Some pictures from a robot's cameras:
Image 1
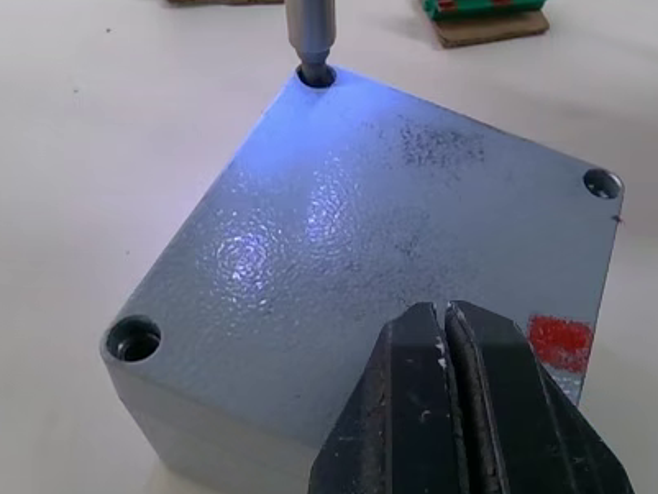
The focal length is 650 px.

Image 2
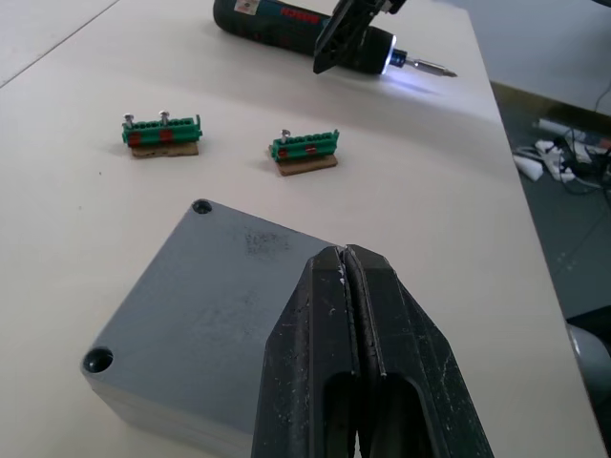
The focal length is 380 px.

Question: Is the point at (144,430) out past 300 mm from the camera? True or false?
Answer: False.

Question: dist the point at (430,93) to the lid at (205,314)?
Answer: 301 mm.

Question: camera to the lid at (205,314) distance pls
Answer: 115 mm.

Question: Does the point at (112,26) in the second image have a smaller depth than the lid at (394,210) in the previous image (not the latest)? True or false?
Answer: False.

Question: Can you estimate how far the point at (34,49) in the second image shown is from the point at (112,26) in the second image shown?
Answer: 66 mm.

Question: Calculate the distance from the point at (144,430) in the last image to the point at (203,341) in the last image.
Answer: 56 mm.

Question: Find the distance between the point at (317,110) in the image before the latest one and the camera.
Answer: 125 mm.

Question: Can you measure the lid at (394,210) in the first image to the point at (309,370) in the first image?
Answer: 34 mm.

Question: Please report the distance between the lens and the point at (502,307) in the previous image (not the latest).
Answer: 102 mm.

